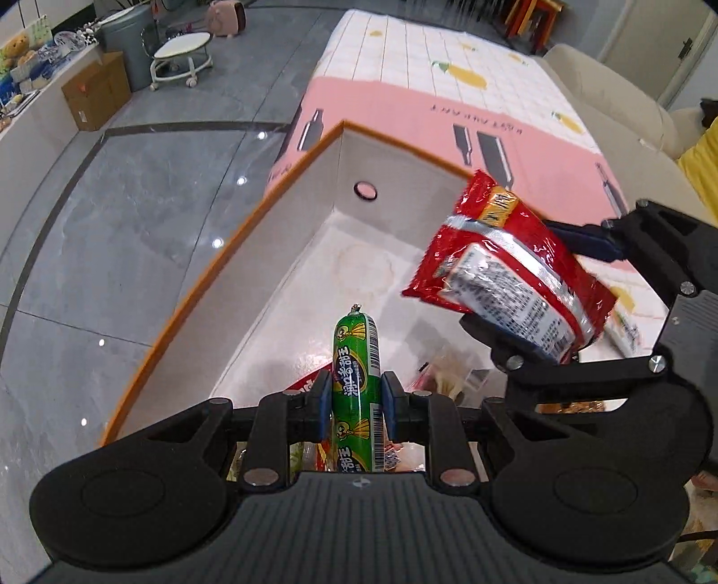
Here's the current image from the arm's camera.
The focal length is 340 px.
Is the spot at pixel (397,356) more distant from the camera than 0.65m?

No

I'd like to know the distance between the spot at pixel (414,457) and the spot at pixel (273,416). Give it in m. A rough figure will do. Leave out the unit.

0.18

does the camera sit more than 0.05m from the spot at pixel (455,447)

Yes

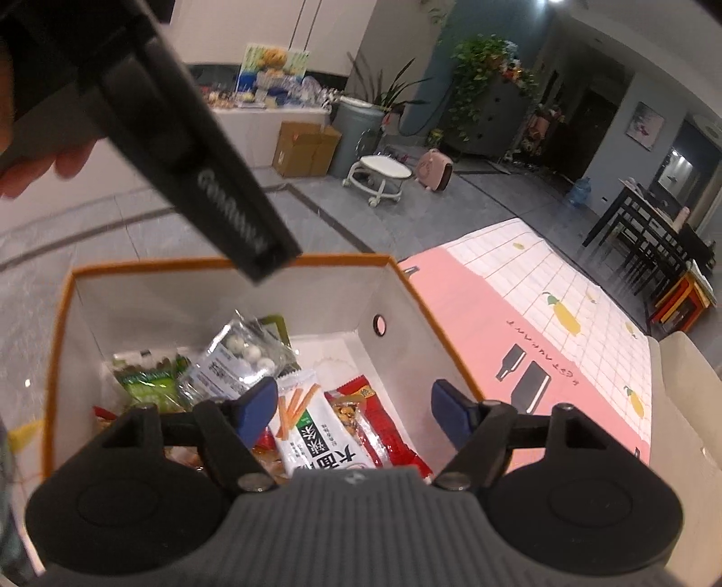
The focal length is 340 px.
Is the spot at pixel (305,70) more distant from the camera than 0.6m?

Yes

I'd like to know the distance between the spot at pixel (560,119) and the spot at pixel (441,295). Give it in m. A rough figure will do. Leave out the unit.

5.48

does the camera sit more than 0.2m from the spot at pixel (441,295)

Yes

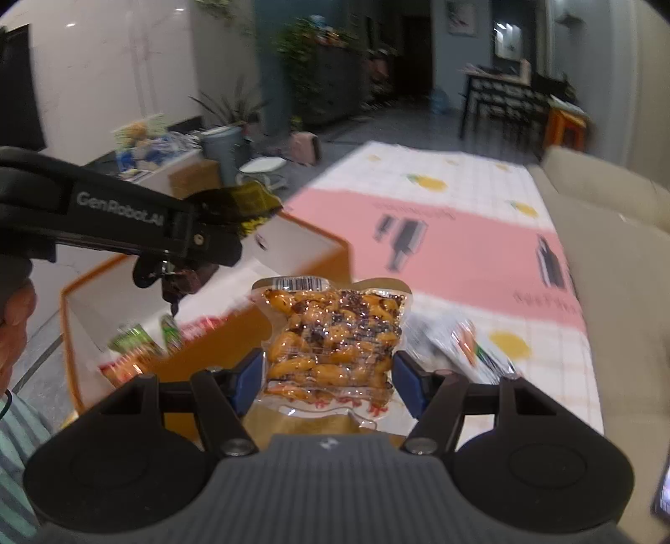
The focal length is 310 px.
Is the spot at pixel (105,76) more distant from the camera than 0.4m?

Yes

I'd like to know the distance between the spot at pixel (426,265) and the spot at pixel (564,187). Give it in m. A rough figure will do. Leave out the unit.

0.68

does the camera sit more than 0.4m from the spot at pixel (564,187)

Yes

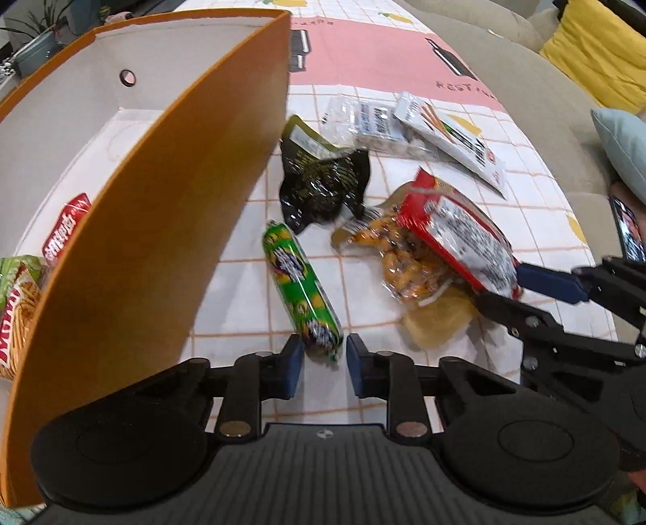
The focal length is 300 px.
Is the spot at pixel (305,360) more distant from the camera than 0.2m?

No

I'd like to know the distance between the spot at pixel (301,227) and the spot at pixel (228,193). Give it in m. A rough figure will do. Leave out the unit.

0.06

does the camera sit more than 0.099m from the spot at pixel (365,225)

Yes

